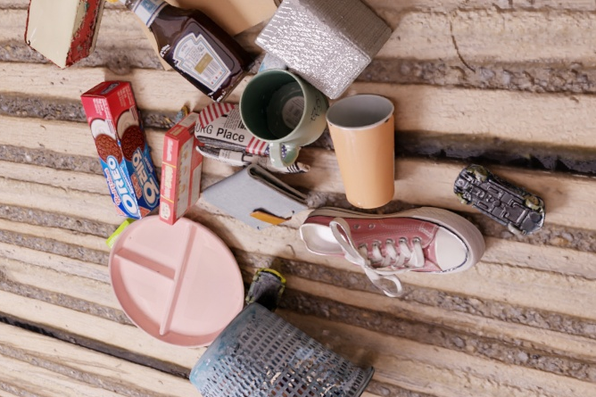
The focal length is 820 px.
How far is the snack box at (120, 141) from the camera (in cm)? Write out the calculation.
Edges: (102, 81), (143, 216)
True span ≈ 21.0 cm
Span in pixels = √((143 − 102)² + (216 − 81)²) = 141 px
Distance from the camera = focal length × true span / span in pixels = 820 × 21.0 / 141 = 122.1 cm
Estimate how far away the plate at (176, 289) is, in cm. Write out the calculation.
Edges: (110, 279), (243, 280)
True span ≈ 20.8 cm
Span in pixels = √((243 − 110)² + (280 − 279)²) = 133 px
Distance from the camera = focal length × true span / span in pixels = 820 × 20.8 / 133 = 128.2 cm
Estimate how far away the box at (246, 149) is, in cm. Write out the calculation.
Edges: (193, 130), (307, 168)
True span ≈ 15.9 cm
Span in pixels = √((307 − 193)² + (168 − 130)²) = 120 px
Distance from the camera = focal length × true span / span in pixels = 820 × 15.9 / 120 = 108.7 cm
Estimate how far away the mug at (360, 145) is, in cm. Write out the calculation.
Edges: (361, 94), (362, 209)
True span ≈ 13.8 cm
Span in pixels = √((362 − 361)² + (209 − 94)²) = 115 px
Distance from the camera = focal length × true span / span in pixels = 820 × 13.8 / 115 = 98.4 cm
